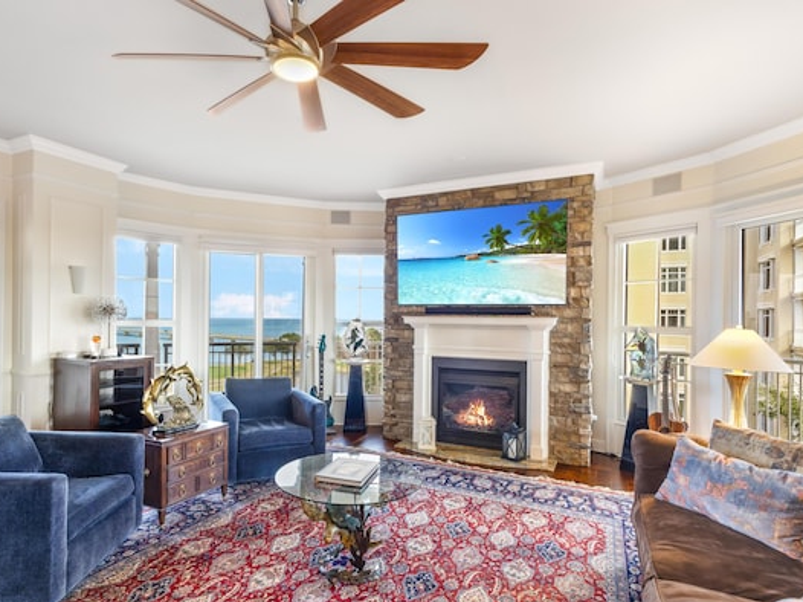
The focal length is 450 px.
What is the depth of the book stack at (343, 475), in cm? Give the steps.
Edge pixels: (315, 474), (377, 472)
Actual span ≈ 33.7 cm
Span in the image = √((377 − 315)² + (474 − 472)²) = 62 px
Depth = focal length × actual span / span in the image = 450 × 33.7 / 62 = 244.6 cm
